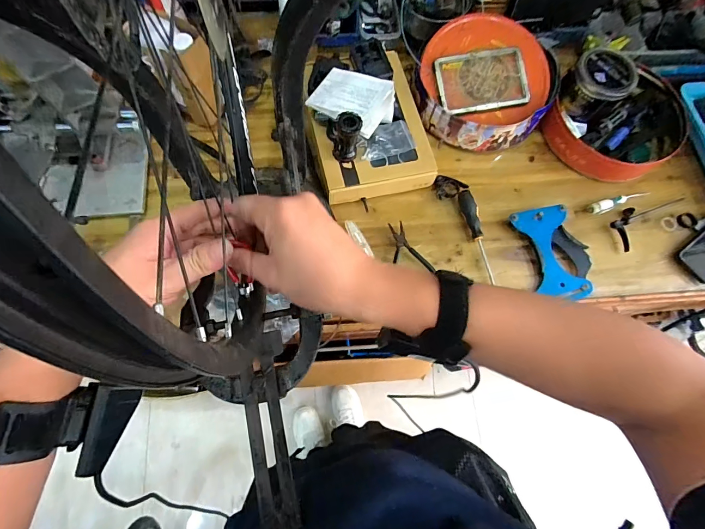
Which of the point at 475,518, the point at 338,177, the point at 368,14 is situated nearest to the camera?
the point at 475,518

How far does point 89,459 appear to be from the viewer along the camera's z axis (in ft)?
0.840

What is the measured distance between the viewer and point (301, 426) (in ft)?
4.285

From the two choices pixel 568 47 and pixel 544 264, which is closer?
pixel 544 264

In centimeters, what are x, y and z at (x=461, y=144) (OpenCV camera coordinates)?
(23.3, -25.8, 78.8)

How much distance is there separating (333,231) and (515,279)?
57.6cm

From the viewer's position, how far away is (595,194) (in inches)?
31.11

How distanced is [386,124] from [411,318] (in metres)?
0.573

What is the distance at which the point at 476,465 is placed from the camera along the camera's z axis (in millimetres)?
416

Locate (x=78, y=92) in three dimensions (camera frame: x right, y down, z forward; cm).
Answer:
(-48.2, -30.1, 62.8)

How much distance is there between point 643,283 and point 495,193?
34.0 cm

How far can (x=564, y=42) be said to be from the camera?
2.964 ft

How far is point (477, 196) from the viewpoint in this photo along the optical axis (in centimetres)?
80.7

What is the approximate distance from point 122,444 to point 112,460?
2.09 inches

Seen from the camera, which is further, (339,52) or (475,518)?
(339,52)

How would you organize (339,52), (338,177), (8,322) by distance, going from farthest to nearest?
(339,52)
(338,177)
(8,322)

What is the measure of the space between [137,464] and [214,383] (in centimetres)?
132.0

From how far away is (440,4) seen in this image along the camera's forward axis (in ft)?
2.663

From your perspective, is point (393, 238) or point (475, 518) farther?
point (393, 238)

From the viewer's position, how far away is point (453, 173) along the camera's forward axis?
816mm

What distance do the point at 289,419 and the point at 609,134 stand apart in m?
1.273

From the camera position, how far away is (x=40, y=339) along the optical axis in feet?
0.288

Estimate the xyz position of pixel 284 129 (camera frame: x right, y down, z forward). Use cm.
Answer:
(-7.8, -15.2, 41.0)
